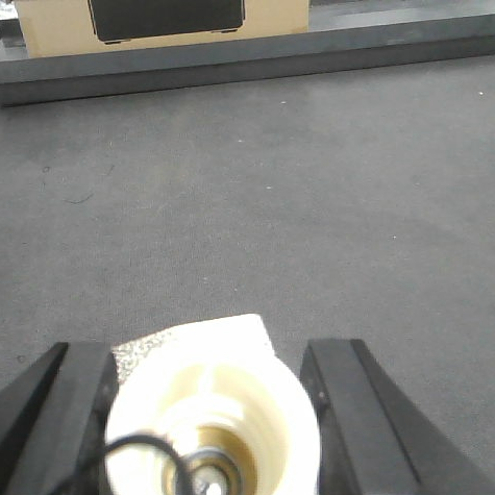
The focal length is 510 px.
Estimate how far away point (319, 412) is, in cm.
9.6
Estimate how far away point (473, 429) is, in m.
0.441
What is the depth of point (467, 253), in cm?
59.0
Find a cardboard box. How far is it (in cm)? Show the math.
Pixel: (58, 26)
Edges: (22, 28), (306, 28)
Size in the image = 306 - 22 = 284 px
Actual size ≈ 46.5 cm
Distance from the camera = focal length * actual size / size in the image = 510 * 46.5 / 284 = 83.5 cm
